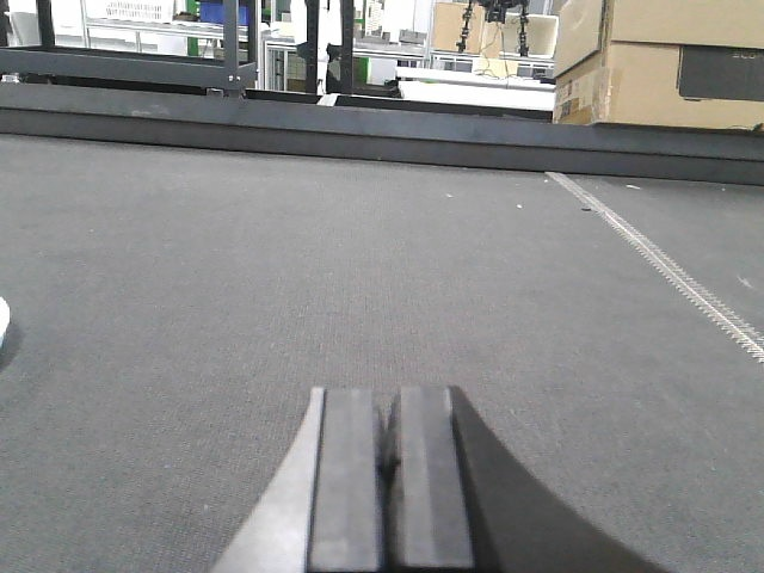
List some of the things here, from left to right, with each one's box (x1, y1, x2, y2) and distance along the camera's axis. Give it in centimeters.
1. metal shelving rack: [0, 0, 260, 93]; 156.9 cm
2. brown cardboard box: [554, 0, 764, 129]; 90.0 cm

